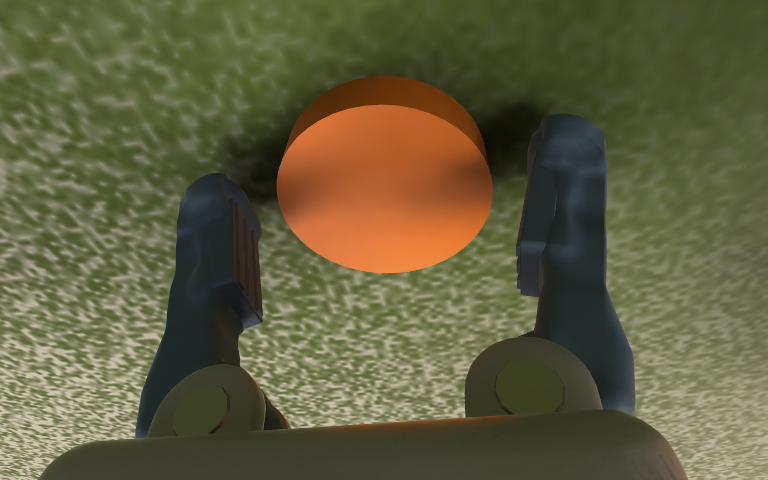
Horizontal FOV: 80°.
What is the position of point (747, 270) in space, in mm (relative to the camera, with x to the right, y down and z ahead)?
(122, 10, 154)

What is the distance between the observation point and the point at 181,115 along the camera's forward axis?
12.0 cm

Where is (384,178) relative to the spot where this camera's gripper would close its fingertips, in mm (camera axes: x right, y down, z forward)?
(0, 1, -7)

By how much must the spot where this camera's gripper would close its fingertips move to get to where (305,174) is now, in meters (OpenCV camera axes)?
(-0.020, 0.000, -0.007)

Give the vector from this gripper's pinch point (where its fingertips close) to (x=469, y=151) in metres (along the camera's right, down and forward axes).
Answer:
(0.020, -0.004, -0.014)

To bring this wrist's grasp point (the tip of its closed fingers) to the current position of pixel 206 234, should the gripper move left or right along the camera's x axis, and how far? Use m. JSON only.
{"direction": "left", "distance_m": 0.041}

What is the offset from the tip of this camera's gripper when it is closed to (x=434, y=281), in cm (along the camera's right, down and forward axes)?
(1.8, 3.1, 4.2)

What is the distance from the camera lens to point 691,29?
10.1 centimetres

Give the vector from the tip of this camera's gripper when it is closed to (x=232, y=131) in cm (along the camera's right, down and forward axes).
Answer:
(-4.0, -1.3, 0.1)

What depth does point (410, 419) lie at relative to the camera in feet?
0.800

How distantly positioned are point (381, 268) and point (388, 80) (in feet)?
0.181

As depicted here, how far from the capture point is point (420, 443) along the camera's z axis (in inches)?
1.85

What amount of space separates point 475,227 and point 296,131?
5.4 centimetres

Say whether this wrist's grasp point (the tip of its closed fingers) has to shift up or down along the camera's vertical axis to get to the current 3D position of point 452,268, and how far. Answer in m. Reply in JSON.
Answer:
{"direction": "down", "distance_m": 0.026}

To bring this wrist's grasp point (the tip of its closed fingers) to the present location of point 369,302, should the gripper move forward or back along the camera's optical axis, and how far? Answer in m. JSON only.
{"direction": "forward", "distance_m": 0.052}

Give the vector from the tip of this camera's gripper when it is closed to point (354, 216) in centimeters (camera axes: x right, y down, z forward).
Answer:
(-0.8, 1.0, 0.2)

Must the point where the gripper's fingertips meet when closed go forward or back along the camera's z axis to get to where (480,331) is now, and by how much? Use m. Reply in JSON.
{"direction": "forward", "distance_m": 0.063}

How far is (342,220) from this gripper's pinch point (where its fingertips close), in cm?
1.6

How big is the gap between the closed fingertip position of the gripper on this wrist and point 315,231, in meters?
0.025

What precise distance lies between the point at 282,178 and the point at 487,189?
2.04 inches
